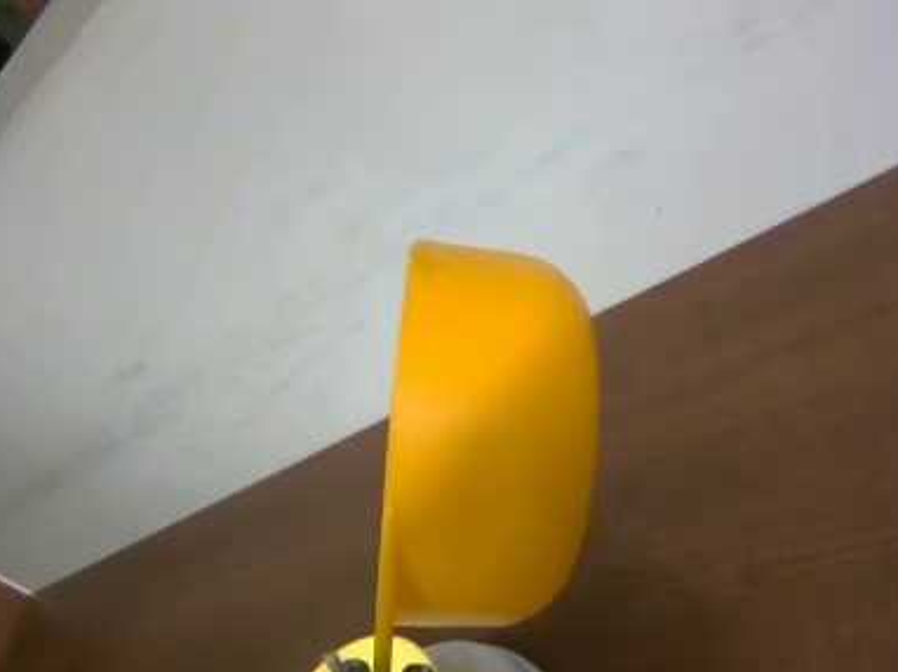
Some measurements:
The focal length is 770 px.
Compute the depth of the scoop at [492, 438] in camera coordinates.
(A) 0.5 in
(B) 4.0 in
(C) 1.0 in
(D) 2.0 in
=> B
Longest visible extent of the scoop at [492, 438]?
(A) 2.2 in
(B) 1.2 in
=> A
